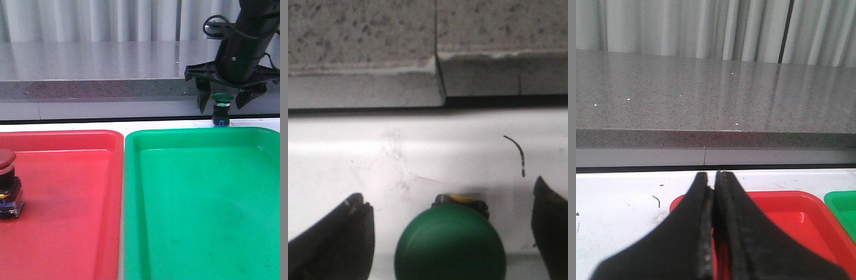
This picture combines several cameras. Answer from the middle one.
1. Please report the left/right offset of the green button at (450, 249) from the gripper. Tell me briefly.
Just about 0.1 centimeters left.
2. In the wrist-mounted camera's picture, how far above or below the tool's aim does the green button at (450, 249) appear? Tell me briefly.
0.1 centimeters down.
